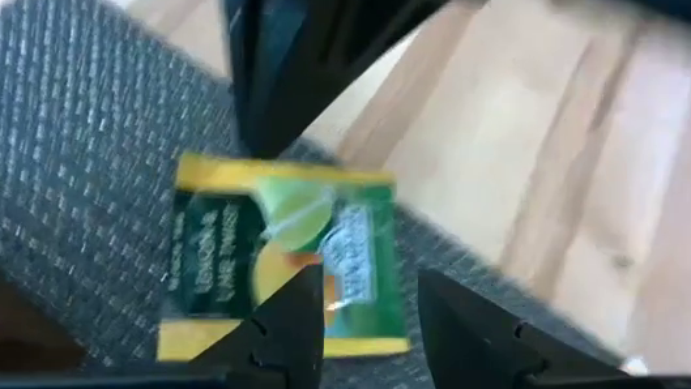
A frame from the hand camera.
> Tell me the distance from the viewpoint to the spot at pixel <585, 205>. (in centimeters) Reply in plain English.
The depth of the spot at pixel <585, 205> is 18.1 cm.
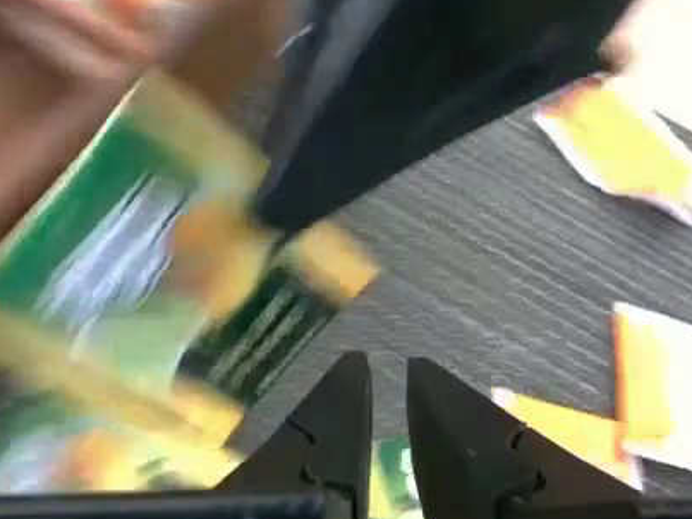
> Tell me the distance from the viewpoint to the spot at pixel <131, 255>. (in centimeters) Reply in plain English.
The depth of the spot at pixel <131, 255> is 11.8 cm.
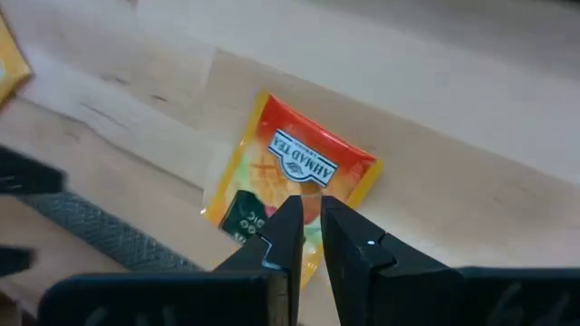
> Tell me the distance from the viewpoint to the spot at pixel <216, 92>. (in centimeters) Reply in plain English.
The depth of the spot at pixel <216, 92> is 15.1 cm.
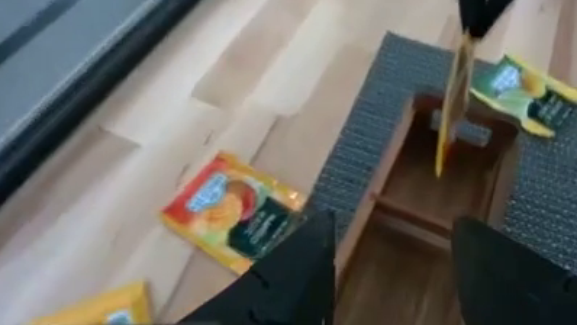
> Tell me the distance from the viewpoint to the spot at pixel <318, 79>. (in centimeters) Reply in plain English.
The depth of the spot at pixel <318, 79> is 38.7 cm.
